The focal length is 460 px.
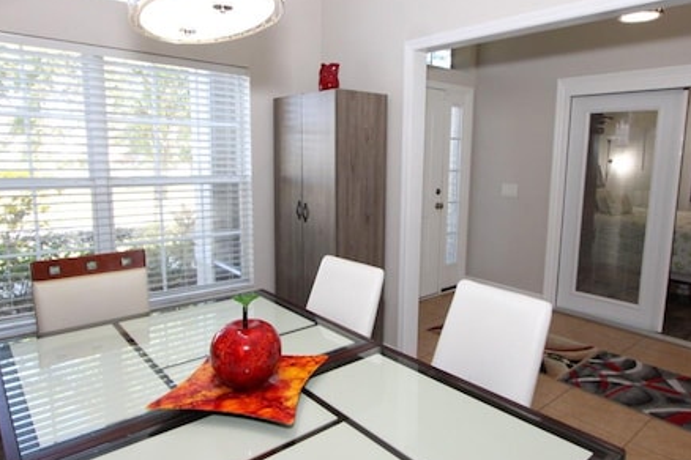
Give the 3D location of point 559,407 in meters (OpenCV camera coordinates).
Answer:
(1.28, 1.05, 2.70)

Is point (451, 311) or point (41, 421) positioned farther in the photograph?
point (451, 311)

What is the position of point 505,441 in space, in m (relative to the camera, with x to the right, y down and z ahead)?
(0.40, 0.53, 1.14)

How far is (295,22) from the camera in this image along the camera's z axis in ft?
11.6

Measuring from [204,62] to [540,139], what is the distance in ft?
9.82

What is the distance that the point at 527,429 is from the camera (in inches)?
46.5

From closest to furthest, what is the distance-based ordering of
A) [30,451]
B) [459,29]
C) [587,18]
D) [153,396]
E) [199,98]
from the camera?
[30,451]
[153,396]
[587,18]
[459,29]
[199,98]

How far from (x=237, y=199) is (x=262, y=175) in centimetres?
26

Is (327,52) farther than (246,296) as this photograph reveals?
Yes

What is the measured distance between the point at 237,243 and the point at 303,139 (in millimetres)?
971

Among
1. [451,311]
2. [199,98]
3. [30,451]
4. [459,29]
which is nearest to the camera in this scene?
[30,451]

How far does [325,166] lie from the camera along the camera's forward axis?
298cm

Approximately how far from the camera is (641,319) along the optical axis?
377 centimetres

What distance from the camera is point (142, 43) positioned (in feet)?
9.60

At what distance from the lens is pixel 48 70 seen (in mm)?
2669

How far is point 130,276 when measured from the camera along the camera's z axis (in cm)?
233

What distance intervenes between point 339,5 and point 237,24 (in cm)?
224

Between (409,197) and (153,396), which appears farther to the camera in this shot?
(409,197)

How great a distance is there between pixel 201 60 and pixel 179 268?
144 centimetres

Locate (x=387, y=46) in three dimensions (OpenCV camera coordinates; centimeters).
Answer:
(29, -126, 312)

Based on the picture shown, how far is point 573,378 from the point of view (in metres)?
3.02

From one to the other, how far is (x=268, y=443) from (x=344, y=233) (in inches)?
76.0

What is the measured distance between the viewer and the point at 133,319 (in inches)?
80.9
